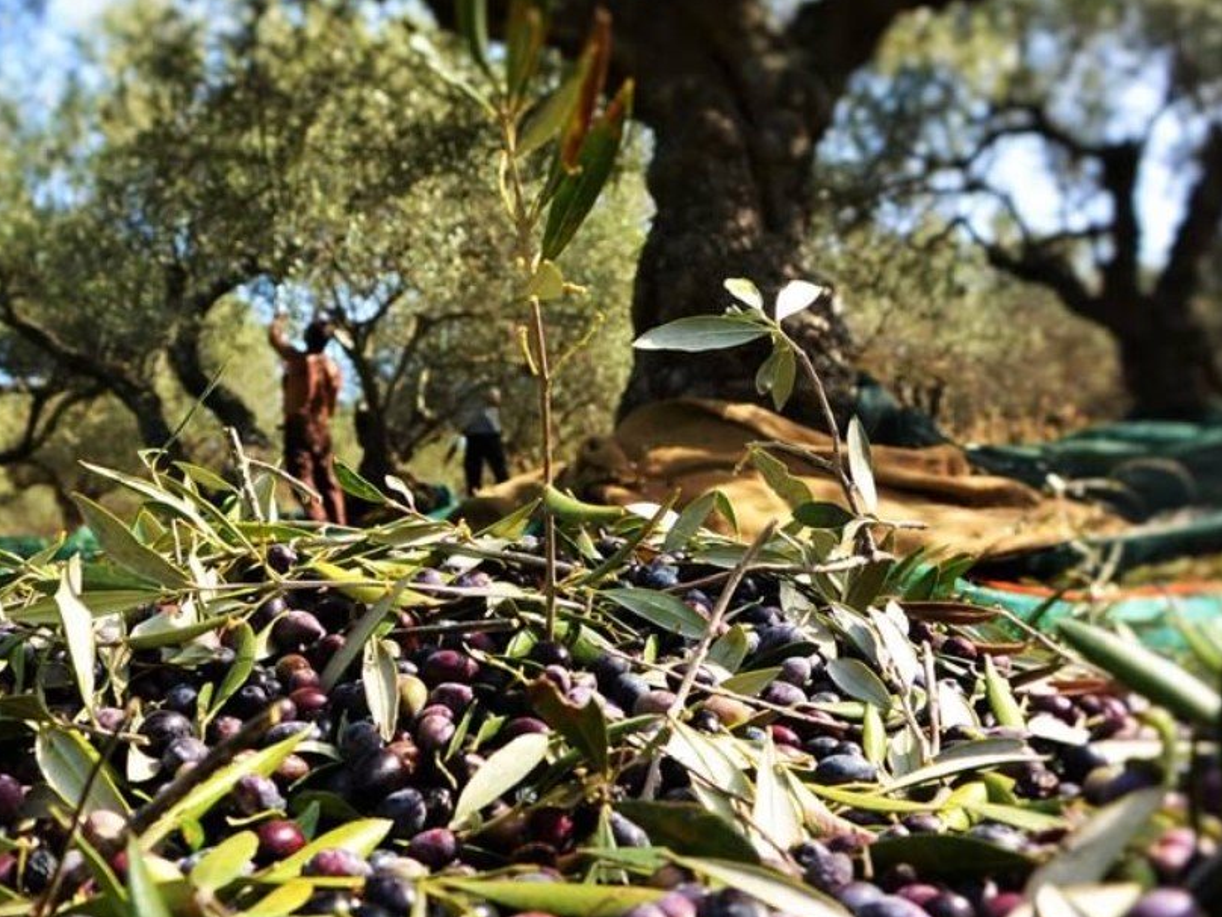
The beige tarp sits 4.22 m from the camera.
